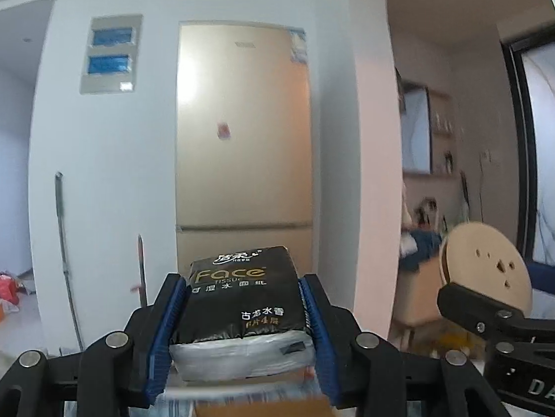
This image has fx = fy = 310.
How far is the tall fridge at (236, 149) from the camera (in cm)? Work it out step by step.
Physical span ≈ 51.1 cm
Edge pixels: (177, 149), (311, 149)
Apparent span = 311 - 177 = 134 px
Depth = focal length * physical span / apparent span = 310 * 51.1 / 134 = 118.2 cm
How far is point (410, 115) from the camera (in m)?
1.893
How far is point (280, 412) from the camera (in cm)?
40.4
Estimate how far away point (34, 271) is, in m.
1.483
